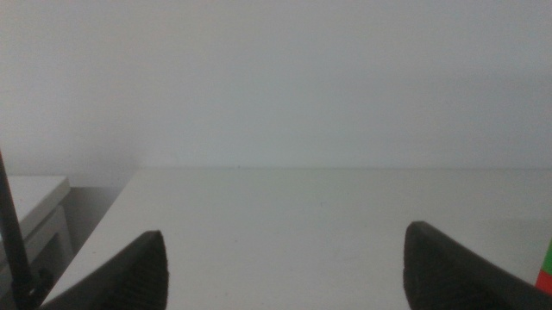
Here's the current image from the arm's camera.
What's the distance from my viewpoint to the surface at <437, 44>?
60.7 centimetres
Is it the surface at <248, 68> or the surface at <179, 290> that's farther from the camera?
The surface at <248, 68>
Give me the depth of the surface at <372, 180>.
64.6 centimetres
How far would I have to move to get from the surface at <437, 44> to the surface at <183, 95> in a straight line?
40.7 centimetres
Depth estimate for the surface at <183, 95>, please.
63.0 centimetres
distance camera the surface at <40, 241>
56.4 centimetres
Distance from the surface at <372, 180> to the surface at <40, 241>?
51.1 centimetres
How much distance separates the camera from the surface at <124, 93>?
62.8 centimetres
